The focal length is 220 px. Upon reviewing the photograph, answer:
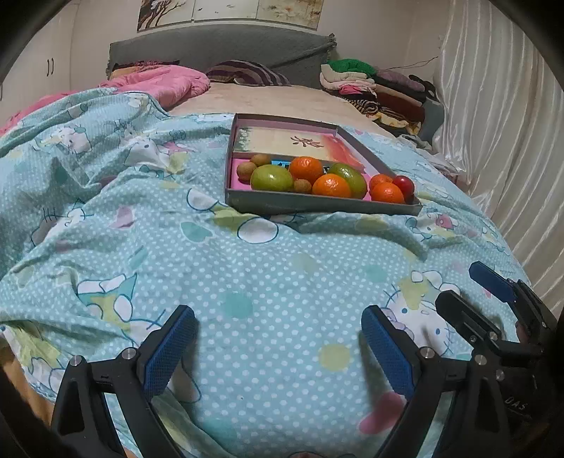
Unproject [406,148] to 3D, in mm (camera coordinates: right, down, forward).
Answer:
(382, -293, 521)

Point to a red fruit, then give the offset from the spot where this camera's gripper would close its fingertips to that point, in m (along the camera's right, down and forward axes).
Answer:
[404,183], offset (0.152, -0.111, 0.094)

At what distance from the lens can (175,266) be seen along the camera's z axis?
0.134 meters

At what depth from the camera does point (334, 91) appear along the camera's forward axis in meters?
1.389

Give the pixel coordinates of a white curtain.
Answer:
[510,140]

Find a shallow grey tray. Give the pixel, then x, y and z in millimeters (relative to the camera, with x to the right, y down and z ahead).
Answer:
(317, 206), at (35, -36, 194)

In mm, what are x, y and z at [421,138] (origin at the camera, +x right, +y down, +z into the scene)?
(1193, -909, 1363)

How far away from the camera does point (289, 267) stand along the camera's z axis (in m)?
0.162

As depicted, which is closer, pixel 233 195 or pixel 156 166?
pixel 233 195

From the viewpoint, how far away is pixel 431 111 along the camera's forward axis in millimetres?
1234

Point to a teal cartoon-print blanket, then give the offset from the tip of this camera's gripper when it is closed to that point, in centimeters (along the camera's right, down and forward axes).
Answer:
(246, 282), offset (-2.2, -1.0, 1.4)

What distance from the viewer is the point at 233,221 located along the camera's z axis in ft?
0.596

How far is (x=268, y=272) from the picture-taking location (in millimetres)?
155

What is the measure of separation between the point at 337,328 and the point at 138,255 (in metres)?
0.153

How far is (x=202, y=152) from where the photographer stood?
0.272m

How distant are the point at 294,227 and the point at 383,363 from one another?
0.144 meters

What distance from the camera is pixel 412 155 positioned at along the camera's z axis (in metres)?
0.484

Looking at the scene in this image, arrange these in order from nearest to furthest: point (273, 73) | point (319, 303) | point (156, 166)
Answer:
1. point (319, 303)
2. point (156, 166)
3. point (273, 73)

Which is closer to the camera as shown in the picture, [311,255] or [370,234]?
[311,255]

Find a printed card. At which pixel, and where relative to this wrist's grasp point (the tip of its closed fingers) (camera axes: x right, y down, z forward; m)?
[292,141], offset (0.022, -0.211, 0.204)

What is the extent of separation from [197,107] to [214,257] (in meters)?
0.603

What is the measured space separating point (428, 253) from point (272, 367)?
0.681ft
